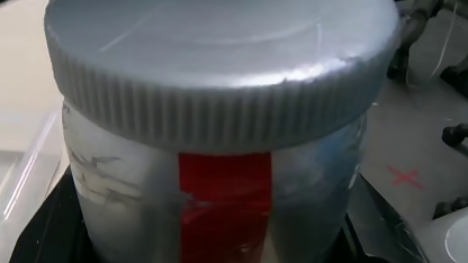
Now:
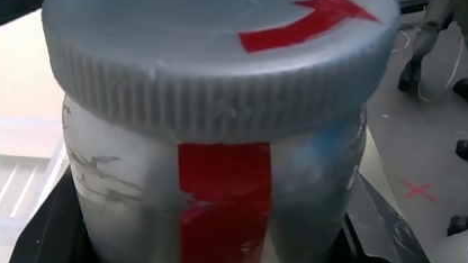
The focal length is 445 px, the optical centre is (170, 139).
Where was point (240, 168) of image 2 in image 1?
moved
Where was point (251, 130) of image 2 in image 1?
moved
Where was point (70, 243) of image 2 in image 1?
on the gripper
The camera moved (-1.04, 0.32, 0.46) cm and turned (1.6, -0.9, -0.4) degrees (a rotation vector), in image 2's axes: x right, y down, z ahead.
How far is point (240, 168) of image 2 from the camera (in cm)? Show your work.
Match in image 1: it moved, so can't triangulate
Depth by eye ≈ 6.1 cm
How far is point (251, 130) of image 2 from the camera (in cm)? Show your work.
Match in image 1: it moved, so can't triangulate
Depth by eye ≈ 5.7 cm
